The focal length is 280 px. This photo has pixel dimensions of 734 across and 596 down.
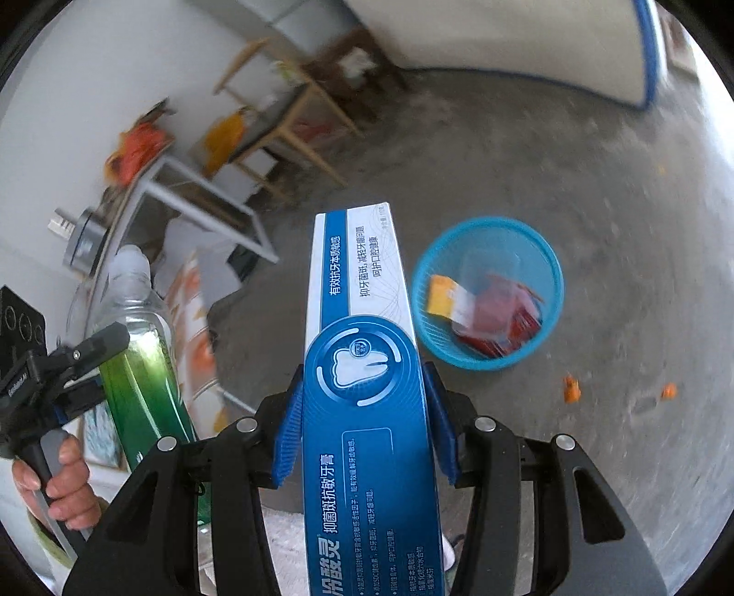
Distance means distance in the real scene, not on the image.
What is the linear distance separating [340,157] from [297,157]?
0.933ft

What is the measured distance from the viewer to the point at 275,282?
3.875 ft

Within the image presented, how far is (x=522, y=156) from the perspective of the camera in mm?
659

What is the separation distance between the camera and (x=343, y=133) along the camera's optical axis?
1304 millimetres

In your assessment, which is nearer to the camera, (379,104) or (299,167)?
(379,104)

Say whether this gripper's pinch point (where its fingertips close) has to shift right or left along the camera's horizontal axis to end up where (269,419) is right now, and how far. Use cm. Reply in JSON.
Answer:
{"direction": "left", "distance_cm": 3.2}

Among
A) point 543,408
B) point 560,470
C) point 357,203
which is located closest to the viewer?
point 560,470

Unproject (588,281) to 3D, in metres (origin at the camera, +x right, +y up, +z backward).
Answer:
(0.482, 0.046, -0.462)

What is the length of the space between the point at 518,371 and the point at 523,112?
854 mm

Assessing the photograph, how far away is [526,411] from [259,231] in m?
1.42

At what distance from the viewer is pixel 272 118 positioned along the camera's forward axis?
2.962ft

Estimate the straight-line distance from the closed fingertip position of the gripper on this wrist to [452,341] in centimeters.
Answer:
37.2

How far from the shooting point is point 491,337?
1.464ft

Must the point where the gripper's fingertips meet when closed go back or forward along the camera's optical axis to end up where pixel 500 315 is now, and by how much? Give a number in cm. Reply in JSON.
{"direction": "forward", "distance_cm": 31.8}

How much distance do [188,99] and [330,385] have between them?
2.39 metres

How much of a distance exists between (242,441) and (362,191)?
1.07 meters

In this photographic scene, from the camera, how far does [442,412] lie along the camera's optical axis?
0.09 meters

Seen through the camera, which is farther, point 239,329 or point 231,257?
point 231,257

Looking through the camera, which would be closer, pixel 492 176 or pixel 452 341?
pixel 452 341

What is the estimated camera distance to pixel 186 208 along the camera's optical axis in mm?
858

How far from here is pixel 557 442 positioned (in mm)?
62

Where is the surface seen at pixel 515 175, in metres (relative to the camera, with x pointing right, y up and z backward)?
(0.429, 0.360, -0.655)

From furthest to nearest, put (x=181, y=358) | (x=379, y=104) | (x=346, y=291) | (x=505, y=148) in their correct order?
(x=379, y=104) > (x=505, y=148) > (x=181, y=358) > (x=346, y=291)

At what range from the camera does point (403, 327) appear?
0.11 m

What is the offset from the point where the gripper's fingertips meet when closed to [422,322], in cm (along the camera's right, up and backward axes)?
(9.6, 0.4, -32.8)

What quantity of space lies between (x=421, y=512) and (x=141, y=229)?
8.436 feet

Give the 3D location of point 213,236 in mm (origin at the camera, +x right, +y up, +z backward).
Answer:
(-869, 382, -1439)
